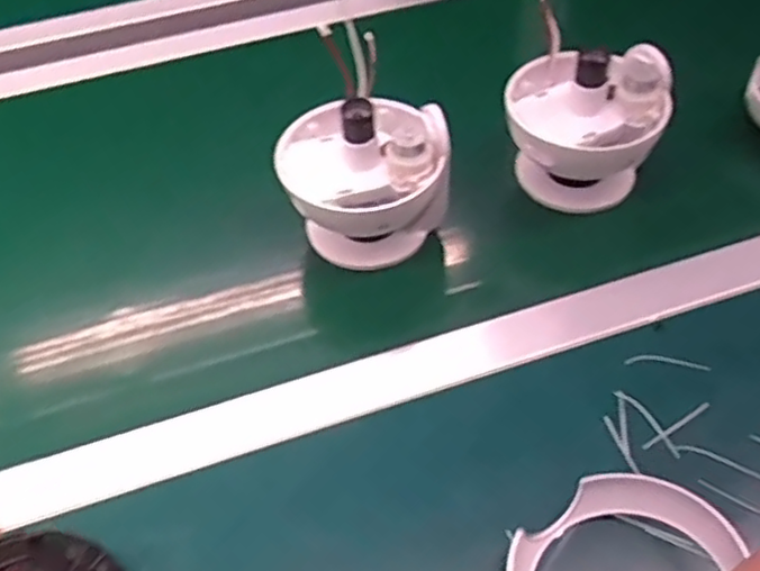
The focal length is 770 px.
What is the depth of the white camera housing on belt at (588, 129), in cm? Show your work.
Endpoints: (504, 110), (673, 110)
True size: about 12.9 cm
Size in the image = 673 - 504 = 169 px
Depth = focal length * true size / size in the image = 770 * 12.9 / 169 = 58.8 cm
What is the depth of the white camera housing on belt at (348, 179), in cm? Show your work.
Endpoints: (274, 169), (449, 169)
True size: about 12.6 cm
Size in the image = 449 - 274 = 175 px
Depth = focal length * true size / size in the image = 770 * 12.6 / 175 = 55.4 cm
